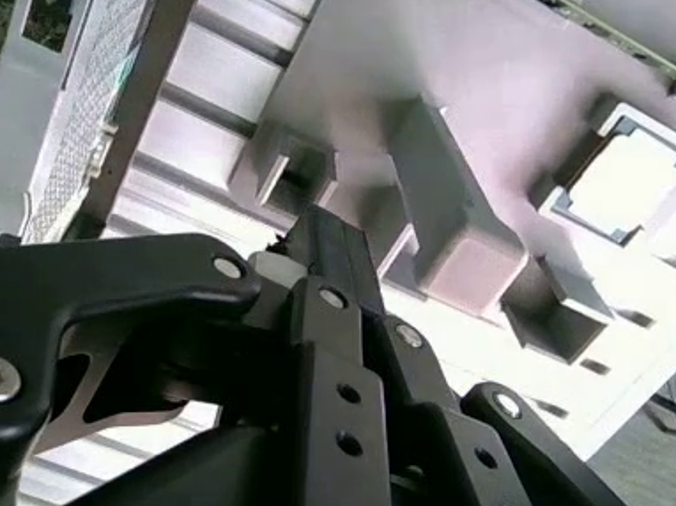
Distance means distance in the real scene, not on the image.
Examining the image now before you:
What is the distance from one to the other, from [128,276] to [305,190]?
25.6 cm

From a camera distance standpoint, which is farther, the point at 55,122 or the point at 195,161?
the point at 195,161

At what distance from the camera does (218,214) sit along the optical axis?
1.241 feet

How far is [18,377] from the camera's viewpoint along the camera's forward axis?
0.071 m

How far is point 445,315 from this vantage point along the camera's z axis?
0.419 meters

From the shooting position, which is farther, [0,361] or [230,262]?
[230,262]

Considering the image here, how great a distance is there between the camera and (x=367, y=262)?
149 millimetres

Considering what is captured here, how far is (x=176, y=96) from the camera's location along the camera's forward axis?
347 mm

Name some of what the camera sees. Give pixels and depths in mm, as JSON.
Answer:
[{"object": "cpu", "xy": [625, 181], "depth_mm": 360}]

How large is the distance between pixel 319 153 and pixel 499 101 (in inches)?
3.56

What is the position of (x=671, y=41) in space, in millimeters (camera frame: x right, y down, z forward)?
(153, -97, 343)

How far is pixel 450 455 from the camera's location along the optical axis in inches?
3.60

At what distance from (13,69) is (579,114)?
0.897ft

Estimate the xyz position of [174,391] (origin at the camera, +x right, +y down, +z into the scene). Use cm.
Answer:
(-2.6, 2.2, 10.9)

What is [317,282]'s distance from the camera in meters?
0.124

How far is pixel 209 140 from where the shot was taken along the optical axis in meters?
0.358

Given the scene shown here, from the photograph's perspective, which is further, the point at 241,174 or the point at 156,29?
the point at 241,174

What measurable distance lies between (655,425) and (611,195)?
1.404 metres
